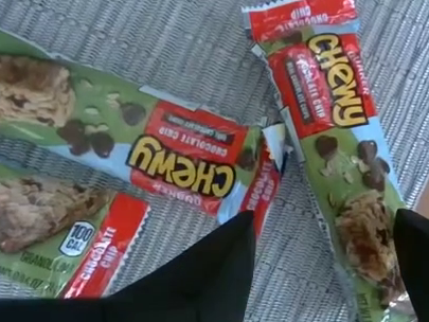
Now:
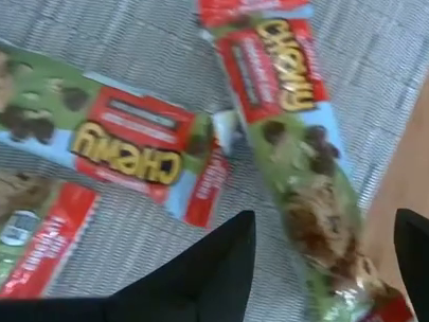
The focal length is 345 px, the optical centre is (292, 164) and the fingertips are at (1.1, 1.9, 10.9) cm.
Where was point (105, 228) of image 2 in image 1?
[154, 238]
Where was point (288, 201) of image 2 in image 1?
[341, 216]
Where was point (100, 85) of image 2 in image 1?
[155, 99]
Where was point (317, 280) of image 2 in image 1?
[369, 292]
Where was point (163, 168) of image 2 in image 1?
[216, 181]
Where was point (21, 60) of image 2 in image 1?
[82, 76]
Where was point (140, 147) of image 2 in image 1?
[195, 161]
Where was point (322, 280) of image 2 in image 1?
[374, 293]
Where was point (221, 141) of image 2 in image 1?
[272, 154]
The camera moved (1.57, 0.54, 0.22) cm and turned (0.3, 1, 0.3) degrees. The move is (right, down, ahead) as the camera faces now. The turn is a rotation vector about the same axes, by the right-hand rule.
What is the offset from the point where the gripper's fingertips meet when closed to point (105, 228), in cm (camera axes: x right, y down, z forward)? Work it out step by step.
In image 1: (154, 238)
Lens distortion: small
Without the rotation = (154, 238) rotated by (-0.3, -1, -0.3) degrees = (147, 241)
Disparity in x = 147 - 105 = 42 px
Pixels from centre = 147 - 292 = -145 px
Depth = (focal length * move right - pixels from centre * move ahead) / disparity = (345 * 1.57 - (-145) * 0.22) / 42 = (541.65 - (-31.9)) / 42 = 573.55 / 42 = 13.7 cm
Right of the camera = (x - centre x) * depth / focal length = (105 - 292) * 13.7 / 345 = -7.4 cm
Down from the camera = (y - centre y) * depth / focal length = (228 - 164) * 13.7 / 345 = 2.5 cm
From the fingertips = (right, down, depth) - fingertips = (-7.4, 2.5, 13.7) - (1.1, 1.9, 10.9) = (-8.5, 0.6, 2.8) cm
If I closed now, would that point be between the fingertips? no
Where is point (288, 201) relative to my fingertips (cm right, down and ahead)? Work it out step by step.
In image 1: (341, 216)
Lens distortion: small
Without the rotation = (341, 216) rotated by (-0.3, -1, -0.3) degrees = (335, 217)
Disparity in x = 335 - 288 = 47 px
Pixels from centre = 335 - 292 = 43 px
Depth = (focal length * move right - pixels from centre * move ahead) / disparity = (345 * 1.57 - 43 * 0.22) / 47 = (541.65 - 9.46) / 47 = 532.19 / 47 = 11.3 cm
Right of the camera = (x - centre x) * depth / focal length = (288 - 292) * 11.3 / 345 = -0.1 cm
Down from the camera = (y - centre y) * depth / focal length = (201 - 164) * 11.3 / 345 = 1.2 cm
From the fingertips = (right, down, depth) - fingertips = (-0.1, 1.2, 11.3) - (1.1, 1.9, 10.9) = (-1.2, -0.7, 0.4) cm
If I closed now, would that point be between the fingertips? maybe
